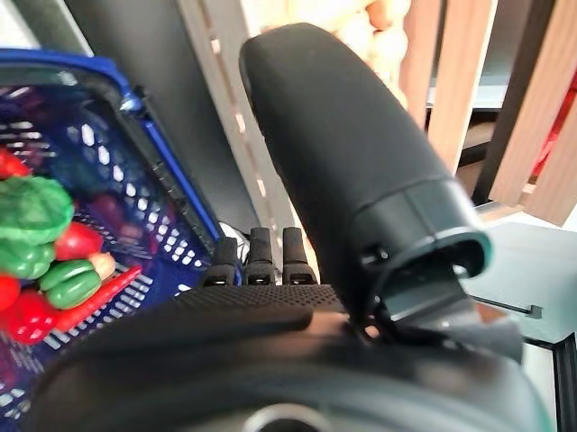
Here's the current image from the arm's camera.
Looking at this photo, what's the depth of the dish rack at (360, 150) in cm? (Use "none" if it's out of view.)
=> none
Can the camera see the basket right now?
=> Yes.
